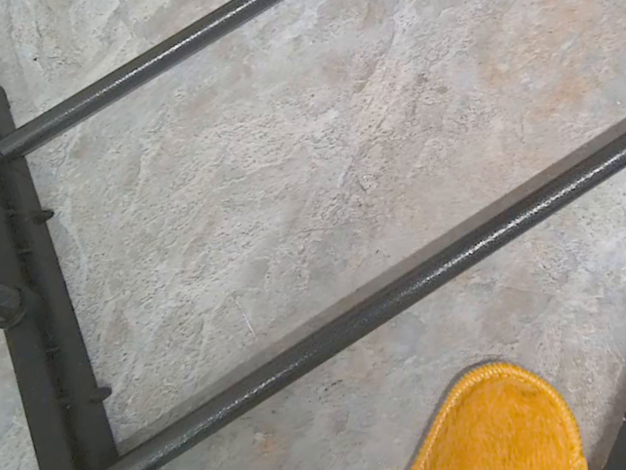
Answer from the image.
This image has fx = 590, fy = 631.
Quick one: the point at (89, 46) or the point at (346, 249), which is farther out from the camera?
The point at (89, 46) sits farther back.

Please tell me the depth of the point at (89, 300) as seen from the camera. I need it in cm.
Roughly 32.3 cm from the viewpoint.

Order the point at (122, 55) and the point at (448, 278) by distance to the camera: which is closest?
That's the point at (448, 278).

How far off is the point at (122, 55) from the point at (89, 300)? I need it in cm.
Somewhere around 13.8 cm.

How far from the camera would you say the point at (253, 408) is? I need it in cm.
About 27.1 cm.

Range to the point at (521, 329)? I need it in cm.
It's 25.7 cm away.

